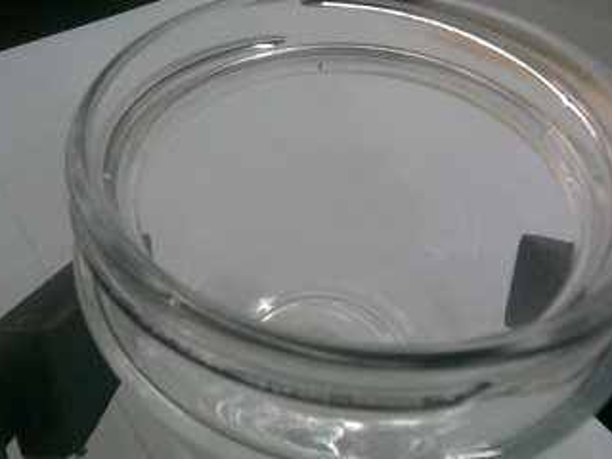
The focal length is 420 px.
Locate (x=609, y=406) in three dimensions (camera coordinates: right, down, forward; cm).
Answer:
(5.5, 3.2, 7.7)

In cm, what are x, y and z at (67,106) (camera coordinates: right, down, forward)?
(-17.6, -9.1, 30.0)

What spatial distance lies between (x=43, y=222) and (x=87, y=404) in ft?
0.65

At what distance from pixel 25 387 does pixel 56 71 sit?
1.139ft

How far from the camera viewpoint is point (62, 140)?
276mm

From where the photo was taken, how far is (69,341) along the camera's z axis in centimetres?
6.5

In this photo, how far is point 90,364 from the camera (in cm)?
7.0

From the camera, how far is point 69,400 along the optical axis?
0.07 meters

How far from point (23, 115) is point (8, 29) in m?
0.15

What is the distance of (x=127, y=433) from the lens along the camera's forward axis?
0.16 metres

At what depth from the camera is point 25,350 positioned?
6.0 centimetres

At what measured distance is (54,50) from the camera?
350mm

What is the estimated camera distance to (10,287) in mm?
202

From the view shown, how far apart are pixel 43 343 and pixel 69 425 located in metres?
0.01

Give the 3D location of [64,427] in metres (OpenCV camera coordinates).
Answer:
(-0.038, 0.031, 0.063)

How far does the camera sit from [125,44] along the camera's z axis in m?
0.36
